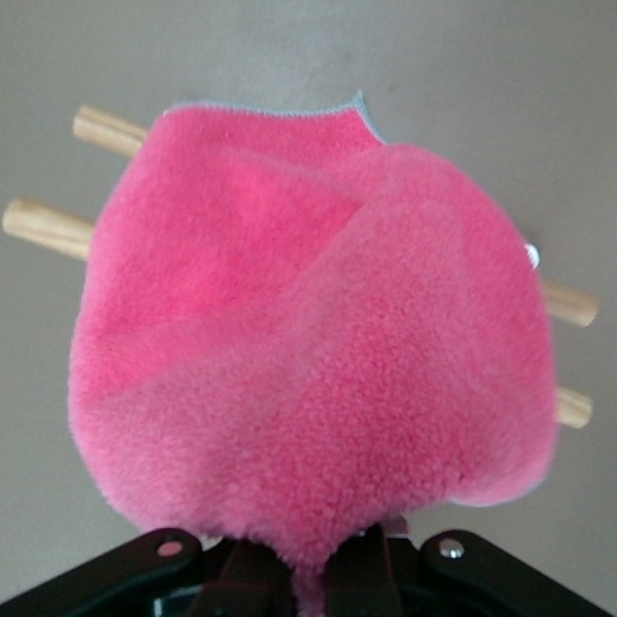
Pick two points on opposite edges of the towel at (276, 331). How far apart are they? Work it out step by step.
Actual size ≈ 12.9 cm
Edge pixels: (91, 236), (546, 470)
Size in the image = √((546 − 91)² + (470 − 236)²) = 512 px
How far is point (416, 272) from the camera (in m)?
0.13
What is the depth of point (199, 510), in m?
0.11
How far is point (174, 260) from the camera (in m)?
0.15
